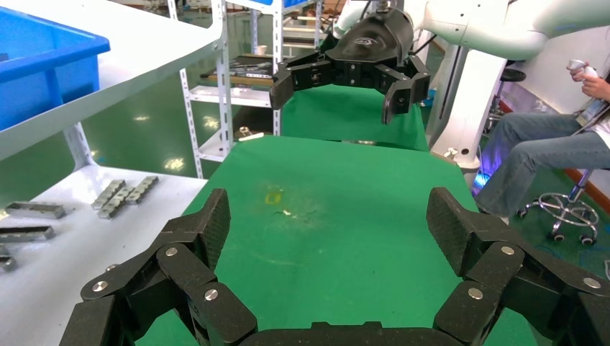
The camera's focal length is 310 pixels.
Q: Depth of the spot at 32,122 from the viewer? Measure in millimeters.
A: 292 mm.
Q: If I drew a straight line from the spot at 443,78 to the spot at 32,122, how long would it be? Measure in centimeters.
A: 168.7 cm.
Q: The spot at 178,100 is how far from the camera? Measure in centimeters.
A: 274.6 cm.
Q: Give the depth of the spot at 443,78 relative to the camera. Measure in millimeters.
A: 1600 mm.
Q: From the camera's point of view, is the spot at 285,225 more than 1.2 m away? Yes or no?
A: No.
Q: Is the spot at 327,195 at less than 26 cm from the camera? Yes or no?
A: No.
